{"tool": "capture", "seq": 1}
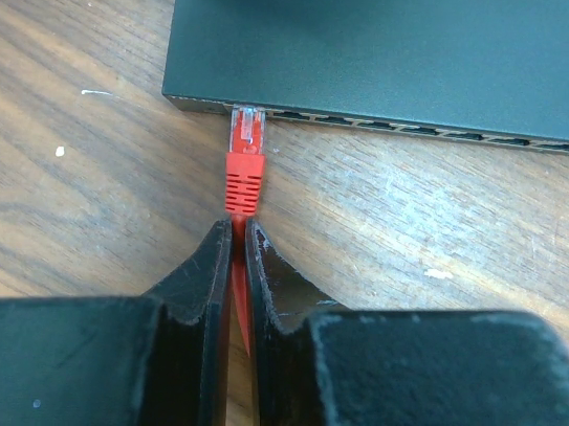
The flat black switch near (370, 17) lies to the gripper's right.
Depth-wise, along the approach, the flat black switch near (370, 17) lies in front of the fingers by 4 cm.
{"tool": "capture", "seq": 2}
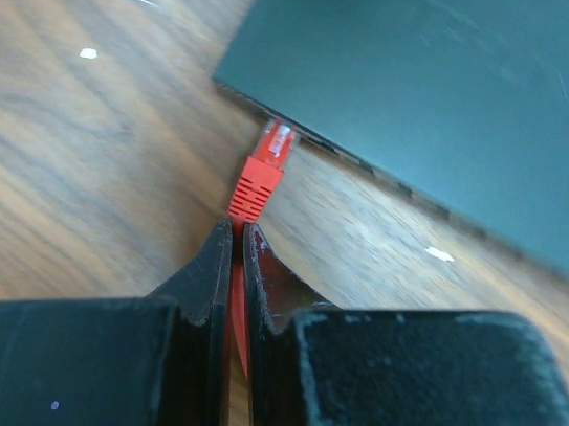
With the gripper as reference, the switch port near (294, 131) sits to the right.
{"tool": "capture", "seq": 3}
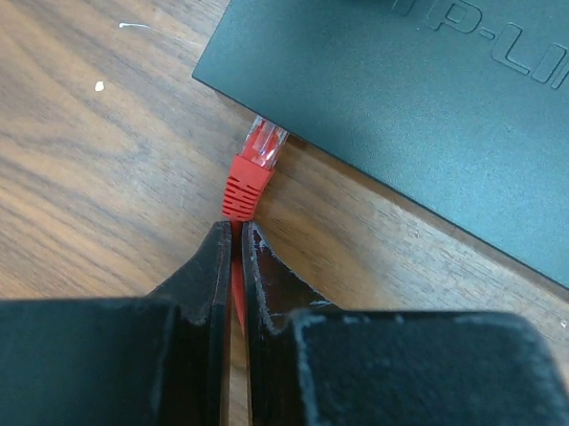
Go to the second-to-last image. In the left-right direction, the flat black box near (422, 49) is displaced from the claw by 6 cm to the right.
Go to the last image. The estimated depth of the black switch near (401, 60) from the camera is 12 cm.
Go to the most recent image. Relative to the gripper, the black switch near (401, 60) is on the right.
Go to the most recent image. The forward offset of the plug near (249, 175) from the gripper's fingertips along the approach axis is 1 cm.
